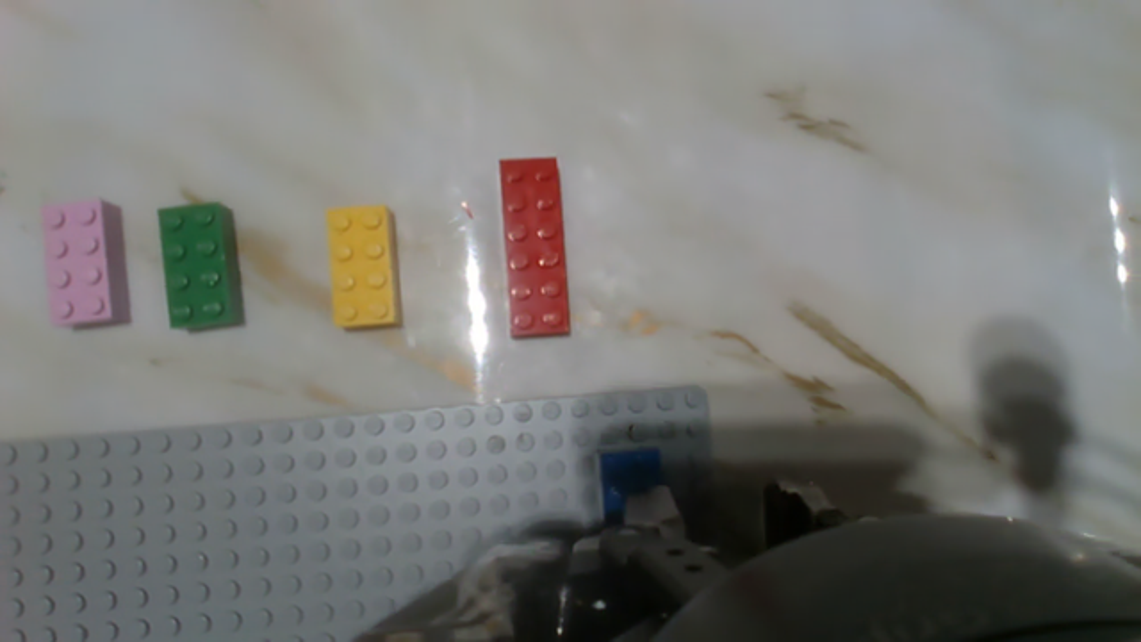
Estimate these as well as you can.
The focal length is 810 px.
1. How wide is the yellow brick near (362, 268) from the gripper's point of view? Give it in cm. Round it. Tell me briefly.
About 2 cm.
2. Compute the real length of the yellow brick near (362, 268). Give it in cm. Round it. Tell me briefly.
About 3 cm, I think.
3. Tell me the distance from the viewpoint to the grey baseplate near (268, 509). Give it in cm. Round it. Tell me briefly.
About 22 cm.
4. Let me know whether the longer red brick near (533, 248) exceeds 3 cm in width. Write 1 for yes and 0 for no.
0
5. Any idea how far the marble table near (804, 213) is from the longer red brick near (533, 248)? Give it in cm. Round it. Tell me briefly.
Roughly 8 cm.
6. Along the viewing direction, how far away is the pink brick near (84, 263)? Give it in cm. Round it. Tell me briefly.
It's roughly 21 cm from the lens.
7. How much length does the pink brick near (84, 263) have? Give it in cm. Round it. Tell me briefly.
It's 3 cm long.
